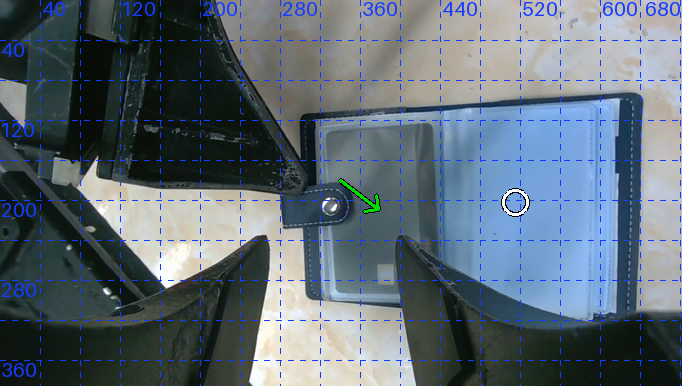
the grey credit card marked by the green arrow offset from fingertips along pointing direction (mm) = 30
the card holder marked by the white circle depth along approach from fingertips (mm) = 21
